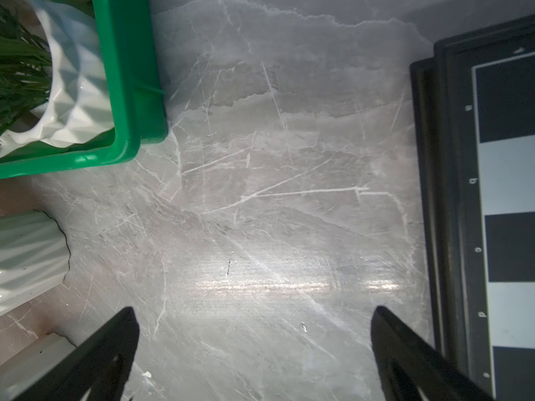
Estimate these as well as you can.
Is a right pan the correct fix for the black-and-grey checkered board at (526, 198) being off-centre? Yes
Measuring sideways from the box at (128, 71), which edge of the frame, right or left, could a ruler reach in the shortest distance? Left
